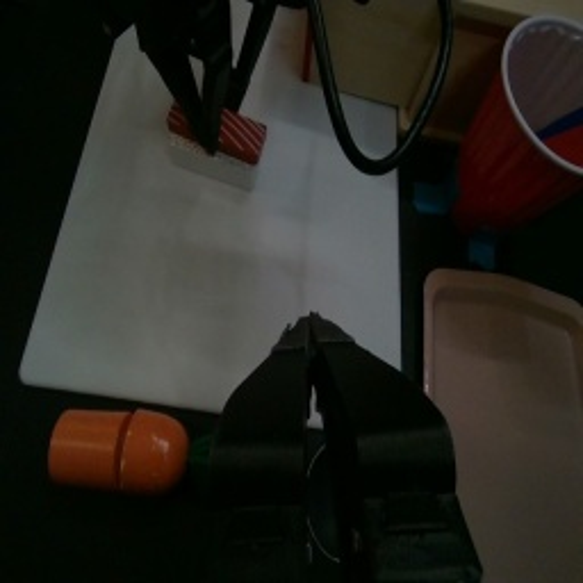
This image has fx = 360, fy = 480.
what depth is the surface at 153,376 at
Use a full sentence.
From the lens, the surface at 153,376 is about 10.0 in away.

does the surface at 383,527 sit closer to the lens than the surface at 89,94 does
Yes

Determine whether the surface at 249,194 is positioned farther from the camera than the surface at 276,524.
Yes

Find the distance between the surface at 249,194 and the surface at 383,527. Use a full sentence.
The distance of the surface at 249,194 from the surface at 383,527 is about 10.3 in.

Compare the depth of the surface at 112,171 and the surface at 575,210; which is closer to the camera? Use a full sentence.
Checking the surface at 112,171 against the surface at 575,210, the one with less depth is the surface at 112,171.

Measure the surface at 153,376 to the surface at 575,210, straight line. Use a full sentence.
The segment joining the surface at 153,376 and the surface at 575,210 has a length of 16.1 in.

